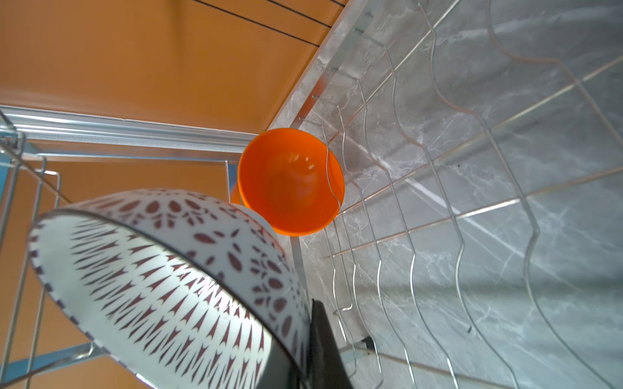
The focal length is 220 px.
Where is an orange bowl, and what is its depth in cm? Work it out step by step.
Position in the image: (299, 189)
Edges: (248, 145), (335, 216)
Apparent size = sqrt((335 - 248)^2 + (216 - 145)^2) = 112 px
True size ≈ 11.4 cm
Depth = focal length * true size / apparent size = 220 * 11.4 / 112 = 22.4 cm
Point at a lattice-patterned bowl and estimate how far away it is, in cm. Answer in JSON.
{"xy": [165, 269], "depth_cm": 12.3}
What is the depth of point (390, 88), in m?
0.235
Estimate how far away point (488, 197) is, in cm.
16.0
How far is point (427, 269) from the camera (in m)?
0.200
